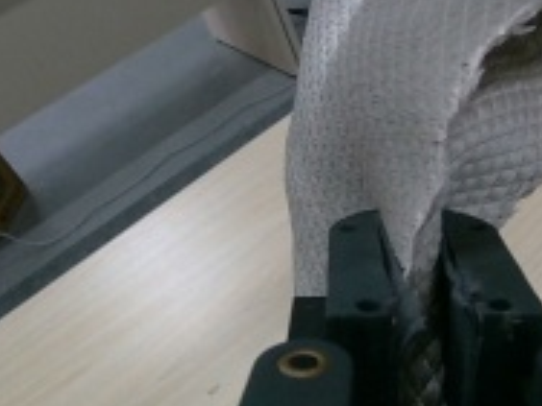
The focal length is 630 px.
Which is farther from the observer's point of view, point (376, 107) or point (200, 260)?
point (200, 260)

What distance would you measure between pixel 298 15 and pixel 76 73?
0.89 meters

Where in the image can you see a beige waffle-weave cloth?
(468, 90)

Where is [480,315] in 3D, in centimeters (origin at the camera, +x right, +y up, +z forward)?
(2.5, -1.4, 7.3)

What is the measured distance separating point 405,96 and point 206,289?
37.5 centimetres

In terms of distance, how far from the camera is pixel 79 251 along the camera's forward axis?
1.70 m

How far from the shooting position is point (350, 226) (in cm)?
10.2

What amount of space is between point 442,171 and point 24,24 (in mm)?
1585

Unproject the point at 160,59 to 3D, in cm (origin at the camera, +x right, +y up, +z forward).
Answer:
(-40.0, 53.5, 241.7)

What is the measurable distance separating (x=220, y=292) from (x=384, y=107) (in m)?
0.36

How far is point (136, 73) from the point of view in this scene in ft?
7.89

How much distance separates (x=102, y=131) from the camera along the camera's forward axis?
7.096 ft

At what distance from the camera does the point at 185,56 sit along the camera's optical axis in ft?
7.74

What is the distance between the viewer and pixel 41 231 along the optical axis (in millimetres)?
1831

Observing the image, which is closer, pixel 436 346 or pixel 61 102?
pixel 436 346

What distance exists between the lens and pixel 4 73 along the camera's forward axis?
5.056ft

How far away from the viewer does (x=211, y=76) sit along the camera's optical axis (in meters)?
2.18

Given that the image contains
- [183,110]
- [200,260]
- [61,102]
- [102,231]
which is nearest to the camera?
[200,260]
